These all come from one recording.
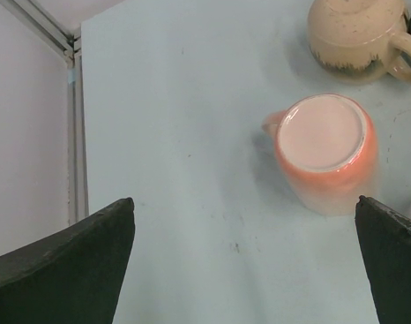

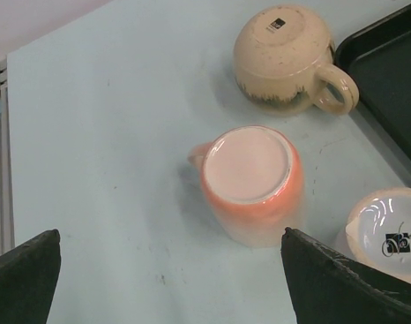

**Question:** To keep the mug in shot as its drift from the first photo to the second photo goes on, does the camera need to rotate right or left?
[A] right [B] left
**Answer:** [B] left

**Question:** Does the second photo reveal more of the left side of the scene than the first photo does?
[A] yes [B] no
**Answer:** [B] no

